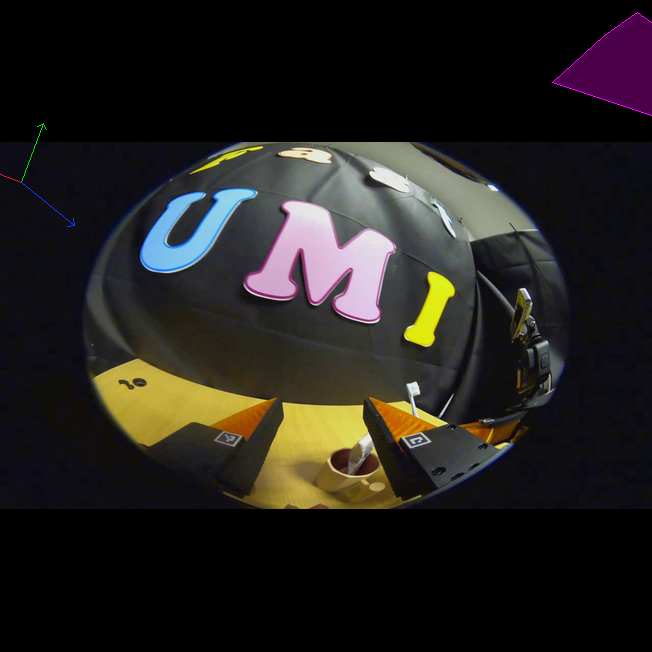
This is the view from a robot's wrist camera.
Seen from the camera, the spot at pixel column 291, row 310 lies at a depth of 14.6 inches.
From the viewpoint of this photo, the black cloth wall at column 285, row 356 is 15.4 inches away.
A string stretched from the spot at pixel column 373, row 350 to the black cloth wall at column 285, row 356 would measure 9.9 inches.
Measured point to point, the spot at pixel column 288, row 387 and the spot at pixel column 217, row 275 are 14.7 inches apart.
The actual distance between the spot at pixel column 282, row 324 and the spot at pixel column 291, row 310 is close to 1.7 inches.
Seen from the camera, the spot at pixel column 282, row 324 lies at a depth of 14.6 inches.
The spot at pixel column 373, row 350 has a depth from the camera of 18.3 inches.
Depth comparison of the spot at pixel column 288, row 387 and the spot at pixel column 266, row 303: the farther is the spot at pixel column 288, row 387.
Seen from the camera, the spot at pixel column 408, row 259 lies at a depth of 17.4 inches.
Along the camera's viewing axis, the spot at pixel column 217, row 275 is 11.5 inches out.
